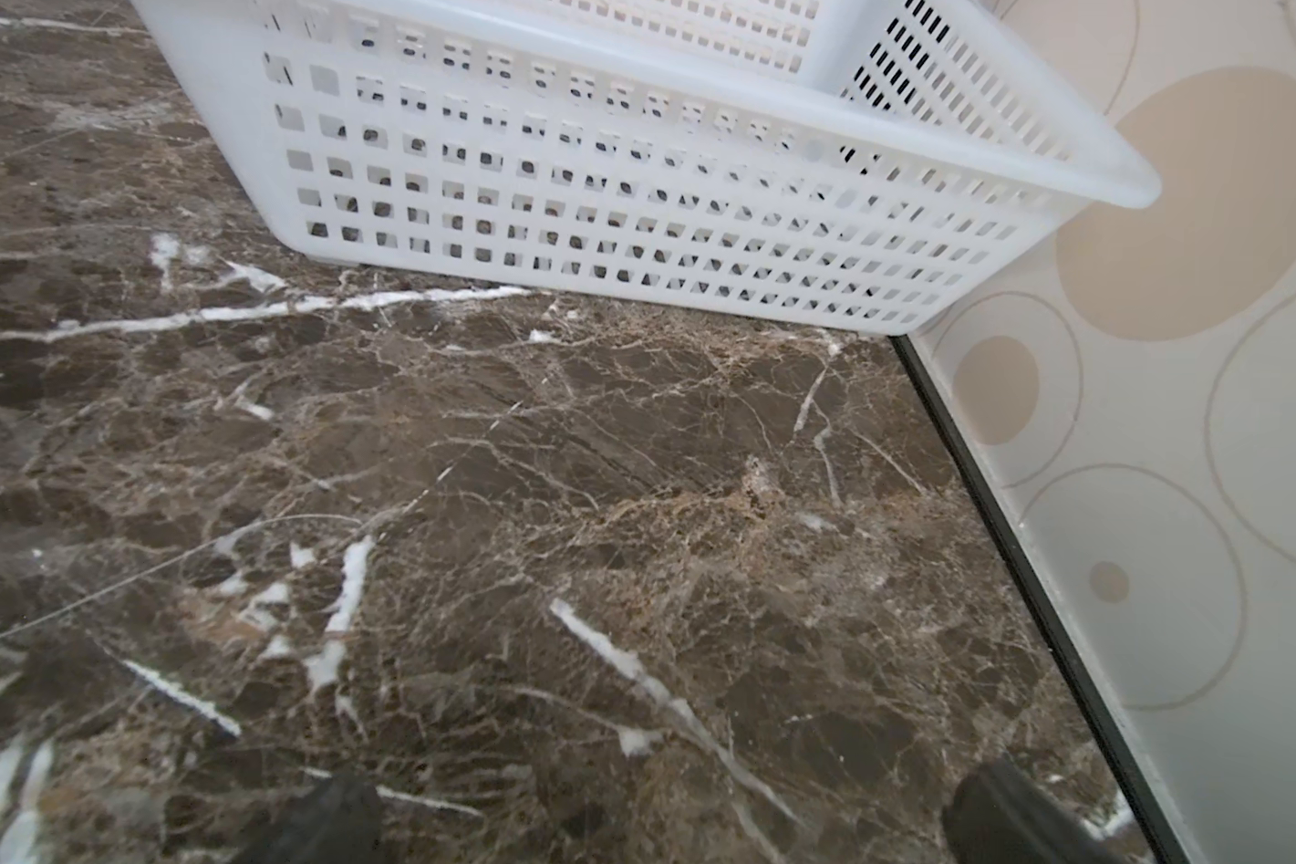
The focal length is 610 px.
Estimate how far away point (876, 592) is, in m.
0.214
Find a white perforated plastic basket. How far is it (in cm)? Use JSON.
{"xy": [679, 105], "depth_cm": 16.8}
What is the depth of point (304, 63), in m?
0.151
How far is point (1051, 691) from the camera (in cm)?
21.2
